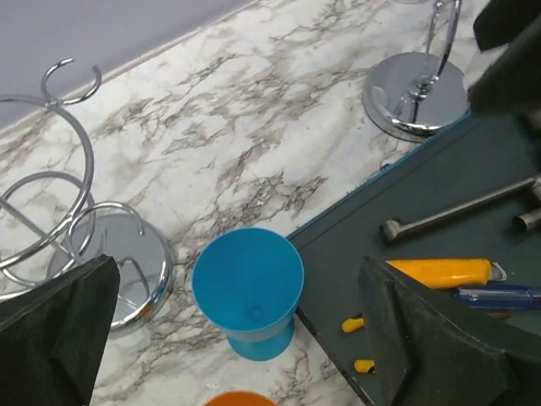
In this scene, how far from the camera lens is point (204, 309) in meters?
0.322

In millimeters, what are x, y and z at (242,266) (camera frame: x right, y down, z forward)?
(-25, 55, 371)

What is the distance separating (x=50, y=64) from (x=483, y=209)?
0.587m

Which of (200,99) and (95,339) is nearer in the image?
(95,339)

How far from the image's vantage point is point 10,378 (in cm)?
8.4

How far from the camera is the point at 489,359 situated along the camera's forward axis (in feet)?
0.228

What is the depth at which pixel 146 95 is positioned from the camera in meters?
0.624

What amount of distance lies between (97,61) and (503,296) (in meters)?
0.607

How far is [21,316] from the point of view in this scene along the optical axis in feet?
0.290

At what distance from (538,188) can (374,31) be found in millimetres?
350

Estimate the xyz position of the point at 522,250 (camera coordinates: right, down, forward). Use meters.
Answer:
(0.266, 0.050, 0.456)

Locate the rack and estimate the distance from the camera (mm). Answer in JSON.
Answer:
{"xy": [23, 197], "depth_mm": 548}

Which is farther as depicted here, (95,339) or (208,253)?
(208,253)

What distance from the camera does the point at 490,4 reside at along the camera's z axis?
0.205 m

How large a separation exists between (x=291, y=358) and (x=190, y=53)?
1.545 feet

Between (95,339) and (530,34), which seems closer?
(95,339)

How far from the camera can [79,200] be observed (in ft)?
0.888

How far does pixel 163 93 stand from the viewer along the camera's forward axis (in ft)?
2.048

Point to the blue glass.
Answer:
[247,290]
